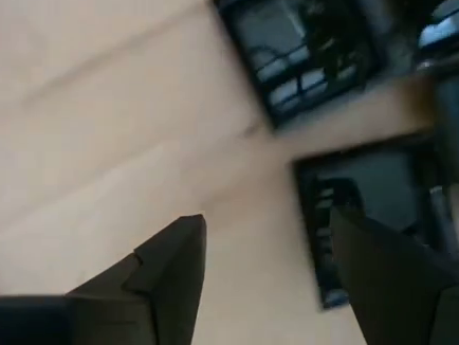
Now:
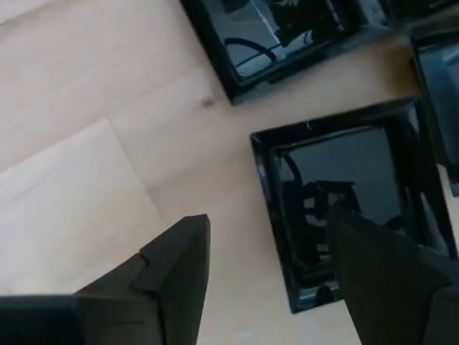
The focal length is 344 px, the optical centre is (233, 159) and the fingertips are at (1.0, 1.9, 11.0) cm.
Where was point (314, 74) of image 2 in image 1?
[347, 107]
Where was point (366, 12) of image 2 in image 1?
[392, 55]
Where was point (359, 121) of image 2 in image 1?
[382, 149]
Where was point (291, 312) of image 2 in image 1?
[317, 312]
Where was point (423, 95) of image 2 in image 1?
[441, 127]
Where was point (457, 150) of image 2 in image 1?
out of view
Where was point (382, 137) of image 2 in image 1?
[403, 159]
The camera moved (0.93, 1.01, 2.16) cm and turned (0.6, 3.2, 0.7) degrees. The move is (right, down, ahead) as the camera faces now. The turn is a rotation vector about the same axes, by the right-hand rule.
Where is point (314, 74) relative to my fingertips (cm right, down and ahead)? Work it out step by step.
Same point in image 1: (347, 107)
Lens distortion: small
Corrected for the turn = (347, 107) rotated by (-0.6, -3.2, -0.7) degrees = (325, 110)
Disparity in y = 110 - 74 = 36 px
Pixels from centre = 110 - 159 = -49 px
Depth = (focal length · move down - pixels from centre · move ahead) / disparity = (344 · 1.01 - (-49) · 2.16) / 36 = (347.44 - (-105.84)) / 36 = 453.28 / 36 = 12.6 cm
Right of the camera = (x - centre x) · depth / focal length = (314 - 233) · 12.6 / 344 = 3.0 cm
Down from the camera = (y - centre y) · depth / focal length = (74 - 159) · 12.6 / 344 = -3.1 cm
From the fingertips = (right, down, depth) - fingertips = (3.0, -3.1, 12.6) - (1.0, 1.9, 11.0) = (2.0, -5.0, 1.6) cm
Between the fingers? no
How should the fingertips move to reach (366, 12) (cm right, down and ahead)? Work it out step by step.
Same point in image 1: (392, 55)
Lens distortion: small
Corrected for the turn = (392, 55) rotated by (-0.6, -3.2, -0.7) degrees = (368, 60)
Disparity in y = 60 - 12 = 48 px
Pixels from centre = 60 - 159 = -99 px
Depth = (focal length · move down - pixels from centre · move ahead) / disparity = (344 · 1.01 - (-99) · 2.16) / 48 = (347.44 - (-213.84)) / 48 = 561.28 / 48 = 11.7 cm
Right of the camera = (x - centre x) · depth / focal length = (366 - 233) · 11.7 / 344 = 4.5 cm
Down from the camera = (y - centre y) · depth / focal length = (12 - 159) · 11.7 / 344 = -5.0 cm
From the fingertips = (right, down, depth) - fingertips = (4.5, -5.0, 11.7) - (1.0, 1.9, 11.0) = (3.5, -6.9, 0.7) cm
Between the fingers? no
